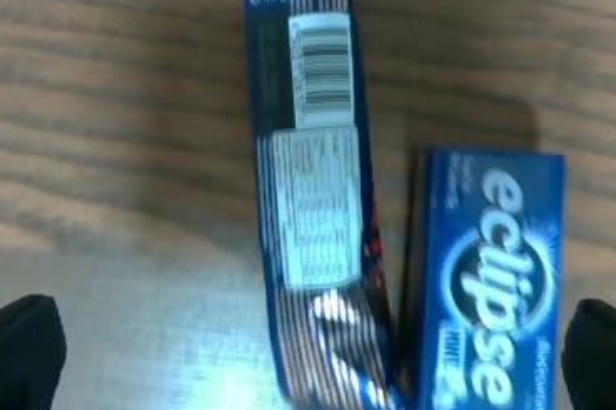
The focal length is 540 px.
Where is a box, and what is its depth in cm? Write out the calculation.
Location: (484, 262)
Endpoints: (416, 286), (558, 292)
Apparent span = sqrt((558 - 416)^2 + (292 - 286)^2) = 142 px
Real span ≈ 3.8 cm
Depth = focal length * real span / apparent span = 540 * 3.8 / 142 = 14.5 cm
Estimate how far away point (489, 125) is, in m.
0.17
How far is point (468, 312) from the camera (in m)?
0.14
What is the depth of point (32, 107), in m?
0.17
